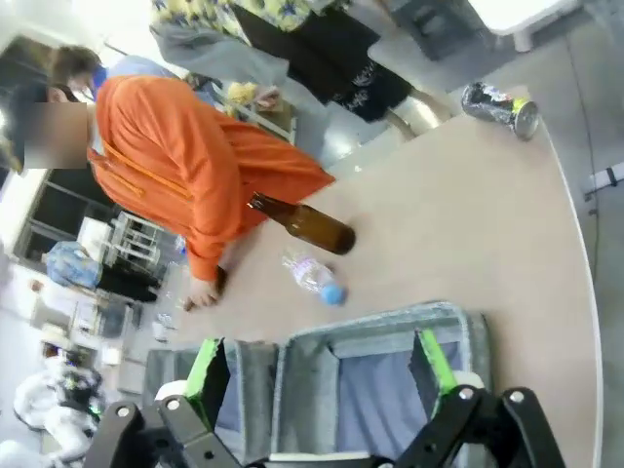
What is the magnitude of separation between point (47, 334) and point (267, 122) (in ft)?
15.639

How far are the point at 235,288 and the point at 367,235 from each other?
1.392 ft

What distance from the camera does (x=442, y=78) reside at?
1.761 m

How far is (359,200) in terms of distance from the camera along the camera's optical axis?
61.5cm

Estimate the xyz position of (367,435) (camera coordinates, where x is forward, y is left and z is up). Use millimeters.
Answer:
(423, -74, -263)

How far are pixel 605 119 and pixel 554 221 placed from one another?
3.942 ft

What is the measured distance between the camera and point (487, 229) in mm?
404

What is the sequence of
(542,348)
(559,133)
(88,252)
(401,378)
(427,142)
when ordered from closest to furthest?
(542,348)
(401,378)
(427,142)
(559,133)
(88,252)

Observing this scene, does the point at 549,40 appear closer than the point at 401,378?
No

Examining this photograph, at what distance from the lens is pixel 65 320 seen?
453.8cm

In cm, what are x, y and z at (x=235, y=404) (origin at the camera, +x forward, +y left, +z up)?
(68.4, 16.4, -34.8)

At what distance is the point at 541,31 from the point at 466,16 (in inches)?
22.84

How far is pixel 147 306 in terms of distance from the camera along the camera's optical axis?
4.472 m

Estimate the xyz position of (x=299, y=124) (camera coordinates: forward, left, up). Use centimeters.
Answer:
(281.2, 10.3, 96.9)

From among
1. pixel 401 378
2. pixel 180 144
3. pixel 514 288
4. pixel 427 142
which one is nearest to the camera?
pixel 514 288

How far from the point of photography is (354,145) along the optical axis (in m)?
2.133

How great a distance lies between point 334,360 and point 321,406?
0.075 m

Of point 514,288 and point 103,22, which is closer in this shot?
point 514,288

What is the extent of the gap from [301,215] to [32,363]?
574.4 cm

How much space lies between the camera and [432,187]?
0.495 m

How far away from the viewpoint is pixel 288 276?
70.5cm

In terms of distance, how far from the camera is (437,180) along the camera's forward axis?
49.2cm

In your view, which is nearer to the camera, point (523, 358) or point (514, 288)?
point (523, 358)
